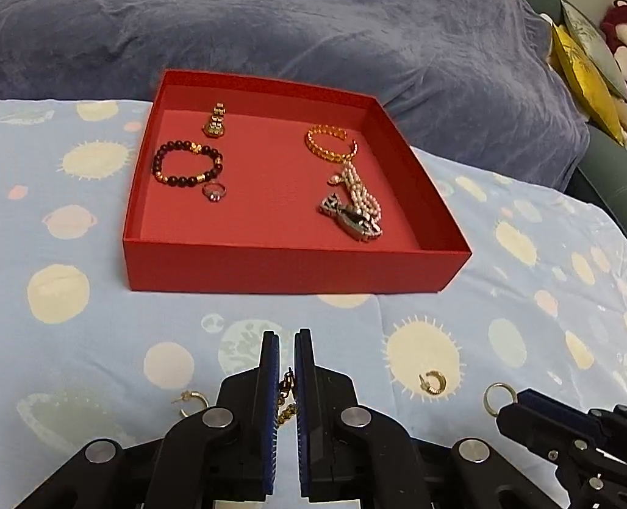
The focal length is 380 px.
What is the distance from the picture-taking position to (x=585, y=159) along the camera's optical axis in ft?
3.346

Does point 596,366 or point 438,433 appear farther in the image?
point 596,366

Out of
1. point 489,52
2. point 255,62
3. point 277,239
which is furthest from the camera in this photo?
point 489,52

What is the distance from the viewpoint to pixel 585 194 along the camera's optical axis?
0.999 m

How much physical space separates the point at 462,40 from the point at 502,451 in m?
1.198

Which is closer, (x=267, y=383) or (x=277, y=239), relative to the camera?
(x=267, y=383)

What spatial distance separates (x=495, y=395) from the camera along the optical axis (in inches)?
9.86

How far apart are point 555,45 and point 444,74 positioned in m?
0.832

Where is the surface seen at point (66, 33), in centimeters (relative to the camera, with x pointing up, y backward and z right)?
(47.6, -57.8, -52.0)

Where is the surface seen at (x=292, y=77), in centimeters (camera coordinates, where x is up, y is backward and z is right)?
(38.3, -75.5, -4.2)

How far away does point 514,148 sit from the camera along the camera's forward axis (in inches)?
37.68

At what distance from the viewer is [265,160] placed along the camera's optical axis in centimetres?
35.3

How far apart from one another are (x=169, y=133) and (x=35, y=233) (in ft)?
0.557

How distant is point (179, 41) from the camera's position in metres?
0.661

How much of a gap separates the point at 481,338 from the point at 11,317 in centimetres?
34.4

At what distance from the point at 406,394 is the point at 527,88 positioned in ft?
3.788

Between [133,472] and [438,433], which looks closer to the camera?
[133,472]

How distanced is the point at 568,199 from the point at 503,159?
46.1 centimetres

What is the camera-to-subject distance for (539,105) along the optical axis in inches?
37.58

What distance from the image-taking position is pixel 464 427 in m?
0.227

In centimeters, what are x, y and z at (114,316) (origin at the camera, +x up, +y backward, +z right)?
(-3.9, -20.7, -12.1)

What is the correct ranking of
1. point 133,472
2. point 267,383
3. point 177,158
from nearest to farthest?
point 133,472 < point 267,383 < point 177,158

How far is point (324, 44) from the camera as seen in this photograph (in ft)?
2.414
